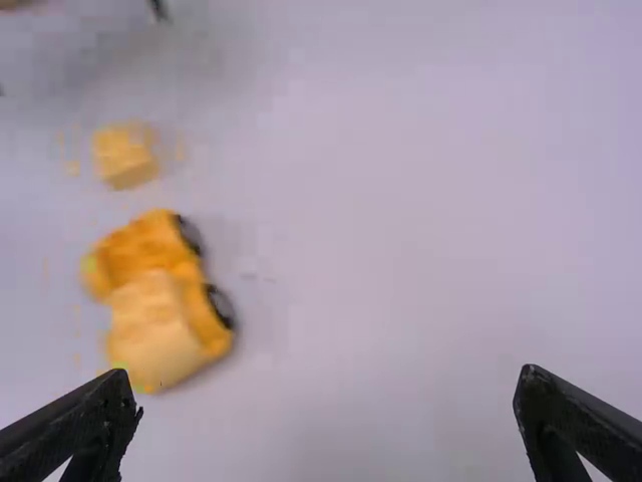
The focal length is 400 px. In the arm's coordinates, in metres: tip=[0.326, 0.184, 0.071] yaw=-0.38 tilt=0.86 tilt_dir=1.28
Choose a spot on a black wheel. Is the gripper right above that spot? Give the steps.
Black wheel: pixel (219, 301)
Going straight down, the gripper lands at: (350, 402)
Offset right in the picture ≈ -0.067 m
Offset up in the picture ≈ 0.050 m
Picture right, in the arm's axes = (cos(yaw), sin(yaw)) = (cos(-0.38), sin(-0.38)) = (0.929, -0.371)
Picture up, in the arm's axes = (-sin(yaw), cos(yaw)) = (0.371, 0.929)
Move = offset right × picture right + offset up × picture up = -0.067 × (0.929, -0.371) + 0.050 × (0.371, 0.929) = (-0.044, 0.071) m
Goal = tip + move = (0.326, 0.184) + (-0.044, 0.071) = (0.282, 0.255) m
Length of the move = √((-0.044)² + 0.071²) = 0.084 m
Lined up (within 0.02 m)? 0.084 ≥ 0.02, so no
